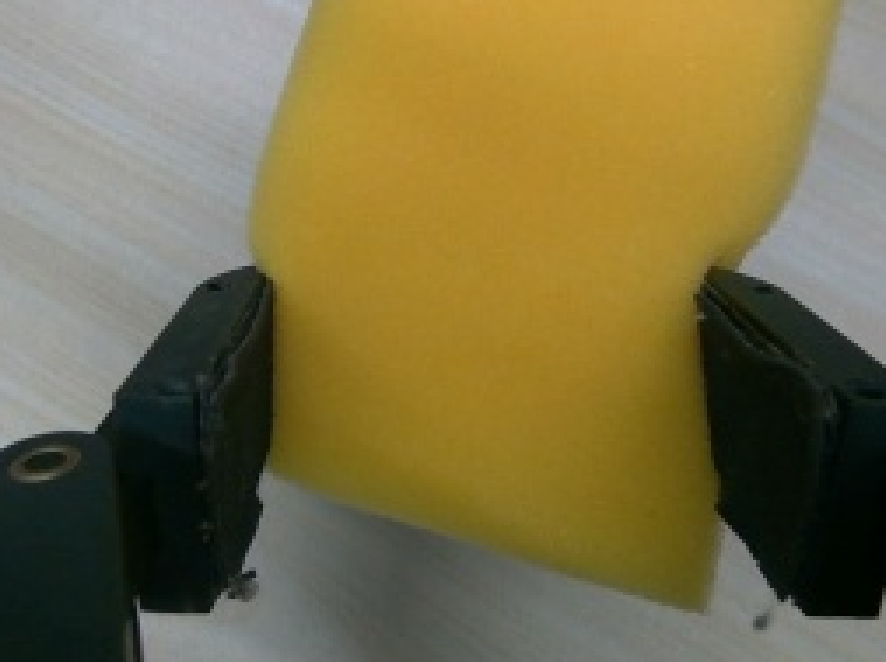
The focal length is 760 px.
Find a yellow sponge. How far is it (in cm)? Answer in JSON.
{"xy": [551, 106], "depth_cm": 9.6}
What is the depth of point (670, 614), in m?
0.16
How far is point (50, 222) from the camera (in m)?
0.18
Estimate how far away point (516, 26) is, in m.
0.10
